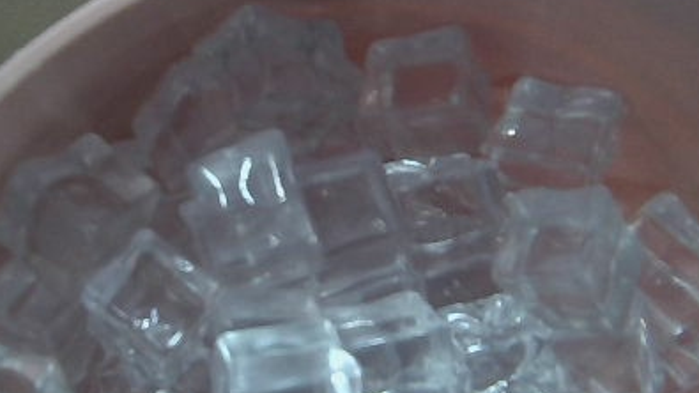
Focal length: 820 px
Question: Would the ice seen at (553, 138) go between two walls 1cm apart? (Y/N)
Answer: N

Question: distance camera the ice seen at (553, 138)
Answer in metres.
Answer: 0.177m

